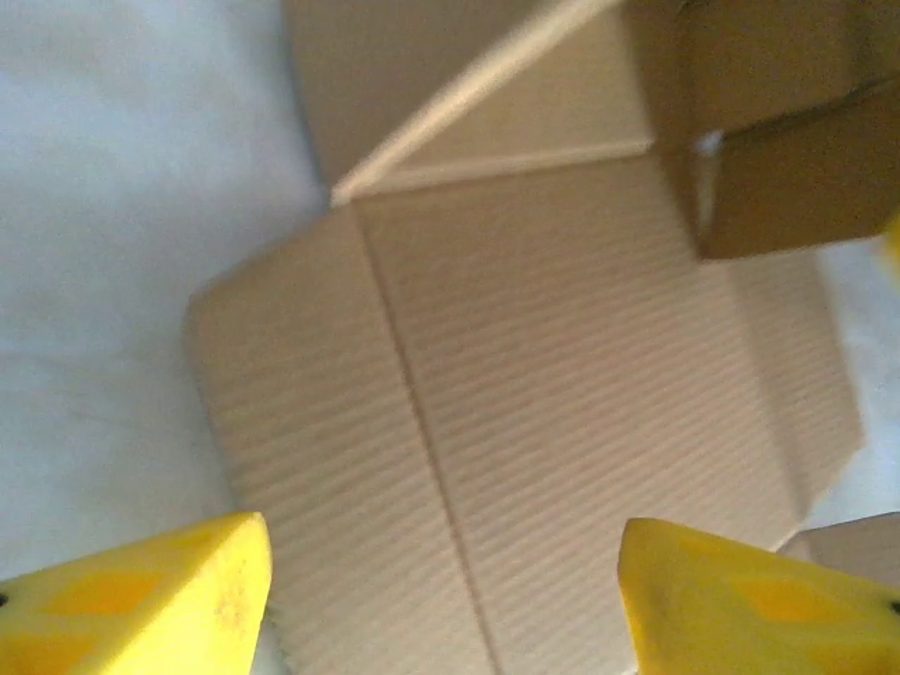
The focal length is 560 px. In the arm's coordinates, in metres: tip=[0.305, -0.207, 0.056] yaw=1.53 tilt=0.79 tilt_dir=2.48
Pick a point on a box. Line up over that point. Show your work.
Box: at (563, 422)
Spot straight below the gripper: (350, 511)
Error right in the image: about 0.064 m
Error up in the image: about 0.022 m
Image right, in the arm's axes = (cos(yaw), sin(yaw)) = (cos(1.53), sin(1.53)) = (0.041, 0.999)
Image up, in the arm's axes = (-sin(yaw), cos(yaw)) = (-0.999, 0.041)
Move = error right * image right + error up * image up = 0.064 * (0.041, 0.999) + 0.022 * (-0.999, 0.041) = (-0.019, 0.065) m
New position = tip + move = (0.305, -0.207) + (-0.019, 0.065) = (0.286, -0.142) m
Length of the move = sqrt((-0.019)^2 + 0.065^2) = 0.068 m
Lined up before moving (within 0.02 m)? 0.068 >= 0.02, so no
